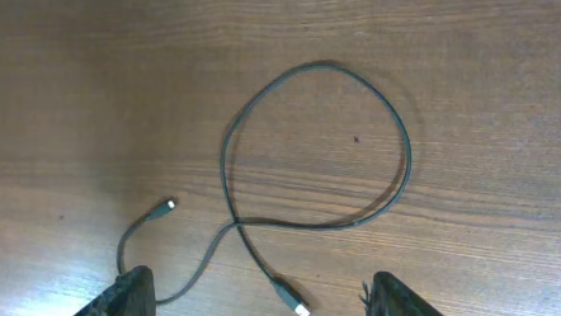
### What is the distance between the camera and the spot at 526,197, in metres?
0.346 m.

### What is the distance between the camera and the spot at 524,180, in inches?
13.6 in.

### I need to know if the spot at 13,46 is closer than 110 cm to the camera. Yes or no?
Yes.

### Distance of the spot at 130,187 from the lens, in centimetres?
47.3 cm.

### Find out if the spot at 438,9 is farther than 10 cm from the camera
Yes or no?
Yes.

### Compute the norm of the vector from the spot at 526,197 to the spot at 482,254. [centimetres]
5.9 cm.

